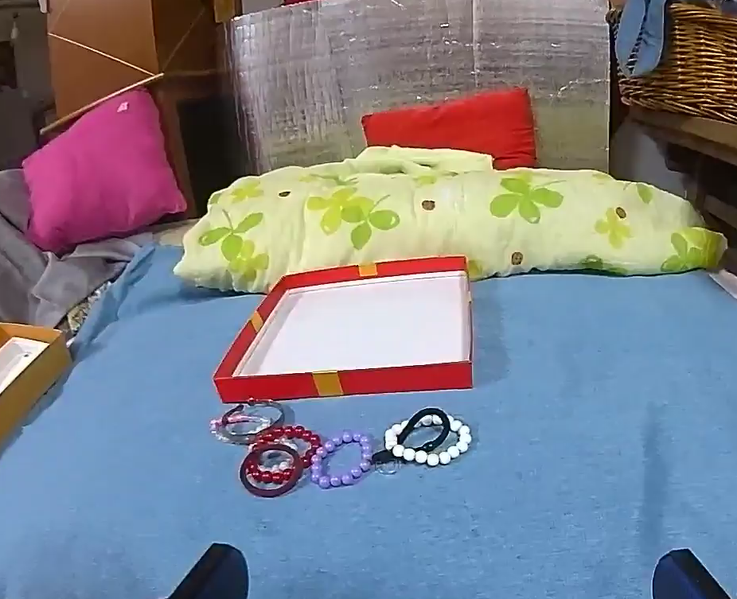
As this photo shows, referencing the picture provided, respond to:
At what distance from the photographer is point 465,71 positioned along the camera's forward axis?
1.138m

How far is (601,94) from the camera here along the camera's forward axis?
1.046 metres

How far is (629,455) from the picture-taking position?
335mm

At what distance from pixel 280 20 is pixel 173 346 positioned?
93.6 centimetres

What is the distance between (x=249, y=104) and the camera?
1.265 m

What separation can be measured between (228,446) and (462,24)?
1109 mm

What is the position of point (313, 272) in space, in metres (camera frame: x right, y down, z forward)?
(-0.080, -0.041, 0.714)

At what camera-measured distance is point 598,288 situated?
0.609m

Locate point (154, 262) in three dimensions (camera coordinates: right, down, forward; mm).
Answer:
(-419, -88, 900)

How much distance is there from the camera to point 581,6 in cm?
96.1

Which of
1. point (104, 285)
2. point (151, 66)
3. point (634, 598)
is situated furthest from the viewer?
point (151, 66)

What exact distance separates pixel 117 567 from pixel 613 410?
1.507ft

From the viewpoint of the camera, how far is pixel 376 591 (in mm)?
281

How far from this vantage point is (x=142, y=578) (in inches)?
12.60

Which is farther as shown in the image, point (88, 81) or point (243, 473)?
point (88, 81)

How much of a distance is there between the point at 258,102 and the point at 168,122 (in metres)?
0.263

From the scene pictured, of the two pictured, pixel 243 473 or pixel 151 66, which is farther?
pixel 151 66
